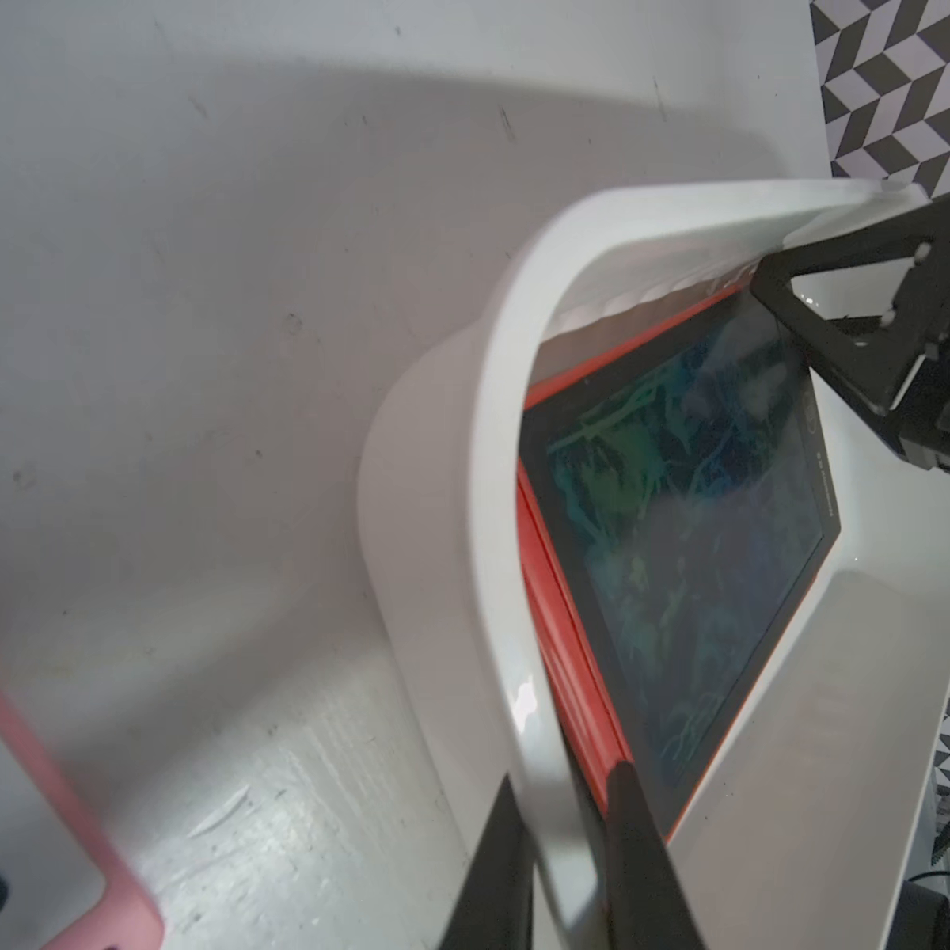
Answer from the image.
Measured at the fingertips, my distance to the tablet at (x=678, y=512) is 3.6 in.
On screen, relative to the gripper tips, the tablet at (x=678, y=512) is higher.
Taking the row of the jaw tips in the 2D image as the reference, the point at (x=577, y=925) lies below it.
